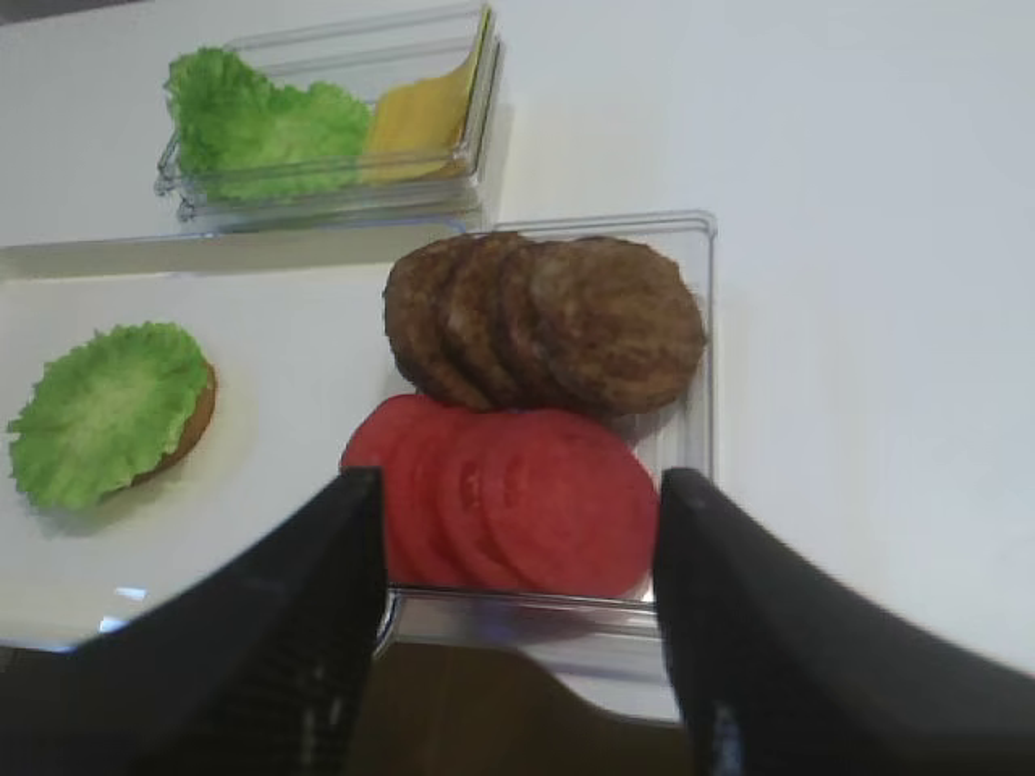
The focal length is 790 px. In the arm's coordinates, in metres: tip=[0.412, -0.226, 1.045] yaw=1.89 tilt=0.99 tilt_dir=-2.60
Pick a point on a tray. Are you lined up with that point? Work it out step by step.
Tray: pixel (309, 390)
Spot straight below the gripper: (696, 735)
Error right in the image ≈ -0.191 m
Error up in the image ≈ 0.179 m
Image right, in the arm's axes = (cos(yaw), sin(yaw)) = (cos(1.89), sin(1.89)) = (-0.314, 0.949)
Image up, in the arm's axes = (-sin(yaw), cos(yaw)) = (-0.949, -0.314)
Move = error right × image right + error up × image up = -0.191 × (-0.314, 0.949) + 0.179 × (-0.949, -0.314) = (-0.110, -0.237) m
Goal = tip + move = (0.412, -0.226) + (-0.110, -0.237) = (0.302, -0.463) m
Length of the move = √((-0.110)² + (-0.237)²) = 0.261 m
Lined up (within 0.02 m)? 0.261 ≥ 0.02, so no
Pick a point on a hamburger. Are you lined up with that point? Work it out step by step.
Hamburger: pixel (112, 413)
Spot straight below the gripper: (696, 735)
Error right in the image ≈ -0.293 m
Error up in the image ≈ 0.167 m
Image right, in the arm's axes = (cos(yaw), sin(yaw)) = (cos(1.89), sin(1.89)) = (-0.314, 0.949)
Image up, in the arm's axes = (-sin(yaw), cos(yaw)) = (-0.949, -0.314)
Move = error right × image right + error up × image up = -0.293 × (-0.314, 0.949) + 0.167 × (-0.949, -0.314) = (-0.066, -0.330) m
Goal = tip + move = (0.412, -0.226) + (-0.066, -0.330) = (0.346, -0.556) m
Length of the move = √((-0.066)² + (-0.330)²) = 0.337 m
Lined up (within 0.02 m)? 0.337 ≥ 0.02, so no
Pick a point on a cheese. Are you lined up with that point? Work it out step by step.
Cheese: pixel (424, 110)
Spot straight below the gripper: (696, 735)
Error right in the image ≈ -0.123 m
Error up in the image ≈ 0.355 m
Image right, in the arm's axes = (cos(yaw), sin(yaw)) = (cos(1.89), sin(1.89)) = (-0.314, 0.949)
Image up, in the arm's axes = (-sin(yaw), cos(yaw)) = (-0.949, -0.314)
Move = error right × image right + error up × image up = -0.123 × (-0.314, 0.949) + 0.355 × (-0.949, -0.314) = (-0.298, -0.228) m
Goal = tip + move = (0.412, -0.226) + (-0.298, -0.228) = (0.114, -0.454) m
Length of the move = √((-0.298)² + (-0.228)²) = 0.375 m
Lined up (within 0.02 m)? 0.375 ≥ 0.02, so no
